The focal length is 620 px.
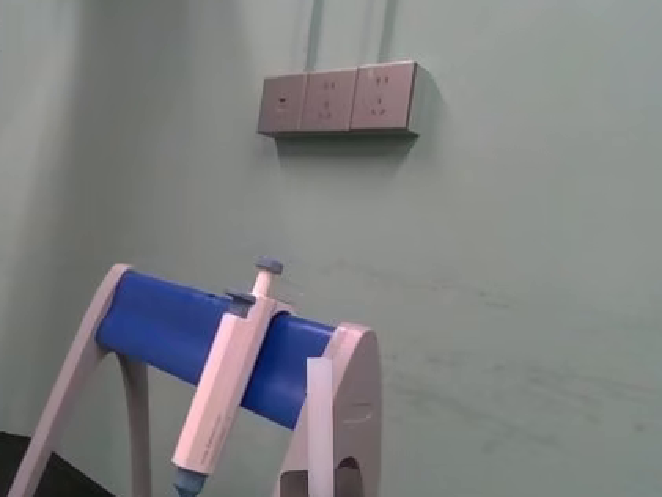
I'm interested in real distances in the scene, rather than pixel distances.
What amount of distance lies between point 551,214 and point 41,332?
1.115 metres

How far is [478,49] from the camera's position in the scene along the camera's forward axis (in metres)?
0.774

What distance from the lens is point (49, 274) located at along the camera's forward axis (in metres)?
1.339

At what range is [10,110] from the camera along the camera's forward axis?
5.052ft

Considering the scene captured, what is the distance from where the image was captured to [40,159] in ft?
4.642

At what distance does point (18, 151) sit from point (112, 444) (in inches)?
31.50

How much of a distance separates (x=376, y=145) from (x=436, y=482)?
1.430ft

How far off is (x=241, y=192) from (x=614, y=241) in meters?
0.555

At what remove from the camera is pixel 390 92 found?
80.1cm

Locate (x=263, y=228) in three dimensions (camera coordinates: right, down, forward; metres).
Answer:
(-0.106, -0.030, 0.956)

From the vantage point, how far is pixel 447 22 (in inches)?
31.64

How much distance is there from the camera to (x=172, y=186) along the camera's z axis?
3.622 feet

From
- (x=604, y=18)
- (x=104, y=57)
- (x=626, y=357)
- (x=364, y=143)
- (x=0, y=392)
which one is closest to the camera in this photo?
(x=626, y=357)

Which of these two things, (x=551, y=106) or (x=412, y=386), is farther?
(x=412, y=386)

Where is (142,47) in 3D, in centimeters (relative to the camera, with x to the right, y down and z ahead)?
(-37.3, -39.6, 120.4)

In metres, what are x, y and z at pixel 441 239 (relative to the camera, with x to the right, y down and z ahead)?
(0.134, -0.010, 0.776)

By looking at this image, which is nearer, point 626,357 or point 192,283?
point 626,357

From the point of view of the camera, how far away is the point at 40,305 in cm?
135.1

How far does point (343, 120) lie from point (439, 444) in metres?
0.432

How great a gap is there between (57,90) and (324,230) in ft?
2.885

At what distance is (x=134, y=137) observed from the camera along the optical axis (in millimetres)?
1193

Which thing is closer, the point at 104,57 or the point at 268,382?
the point at 268,382

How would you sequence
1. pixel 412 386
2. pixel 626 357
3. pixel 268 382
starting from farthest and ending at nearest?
1. pixel 412 386
2. pixel 626 357
3. pixel 268 382
